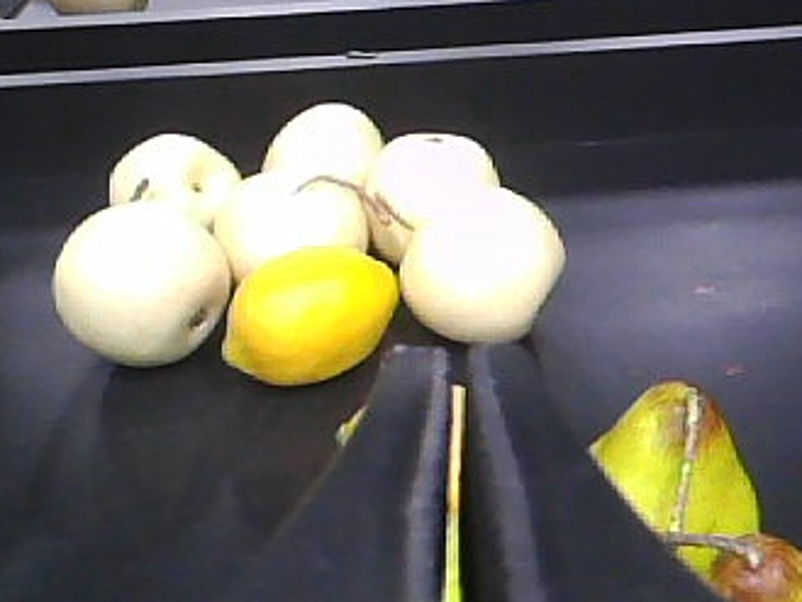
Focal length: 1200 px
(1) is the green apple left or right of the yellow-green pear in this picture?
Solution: Left
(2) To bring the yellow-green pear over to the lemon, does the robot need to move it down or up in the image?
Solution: Up
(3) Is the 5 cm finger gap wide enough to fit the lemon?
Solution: No
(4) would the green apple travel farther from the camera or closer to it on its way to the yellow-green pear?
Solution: Closer
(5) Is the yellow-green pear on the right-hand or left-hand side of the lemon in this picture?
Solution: Right
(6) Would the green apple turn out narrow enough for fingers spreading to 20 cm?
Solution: Yes
